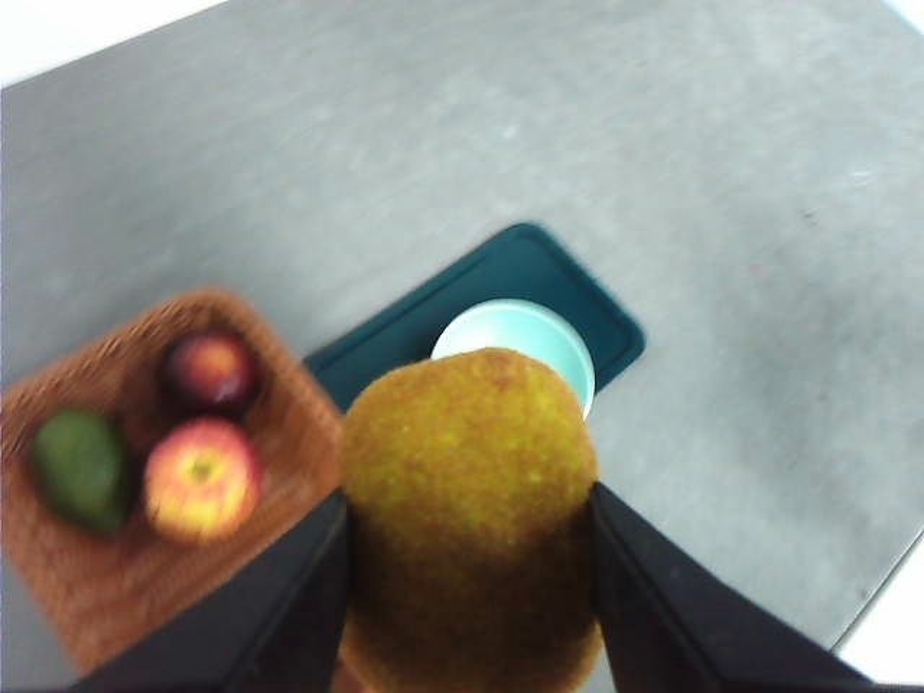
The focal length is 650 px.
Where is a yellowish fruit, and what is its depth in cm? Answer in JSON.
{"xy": [469, 507], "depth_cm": 10.5}
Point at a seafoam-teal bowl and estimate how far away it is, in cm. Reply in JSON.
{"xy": [527, 334], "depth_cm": 51.6}
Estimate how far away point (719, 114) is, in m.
0.70
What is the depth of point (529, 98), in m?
0.67
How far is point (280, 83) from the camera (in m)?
0.62
